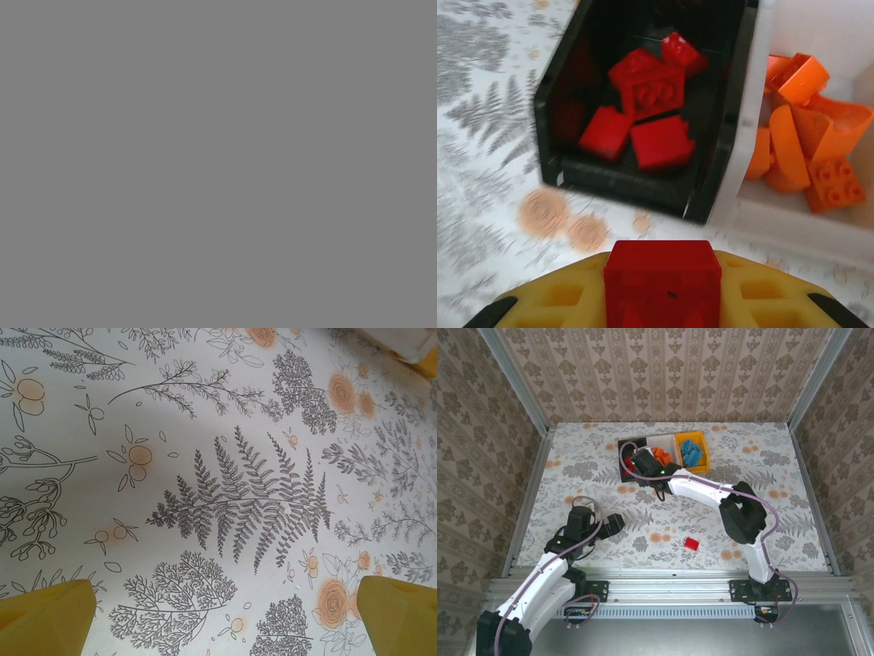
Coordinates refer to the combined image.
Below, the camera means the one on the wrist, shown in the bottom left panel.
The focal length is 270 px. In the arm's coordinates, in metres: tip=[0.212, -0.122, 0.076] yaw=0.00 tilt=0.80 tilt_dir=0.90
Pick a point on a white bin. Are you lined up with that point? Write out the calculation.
White bin: pixel (410, 345)
Where the gripper would land if lowered vertically: (161, 568)
Error right in the image ≈ 0.245 m
Error up in the image ≈ 0.207 m
Image right, in the arm's axes = (cos(yaw), sin(yaw)) = (cos(0.00), sin(0.00)) = (1.000, 0.000)
Image up, in the arm's axes = (-sin(yaw), cos(yaw)) = (0.000, 1.000)
Move = error right · image right + error up · image up = 0.245 · (1.000, 0.000) + 0.207 · (0.000, 1.000) = (0.245, 0.207) m
Target = tip + move = (0.212, -0.122) + (0.245, 0.207) = (0.457, 0.085) m
Length of the move = √(0.245² + 0.207²) = 0.321 m
Lined up (within 0.02 m)? 0.321 ≥ 0.02, so no
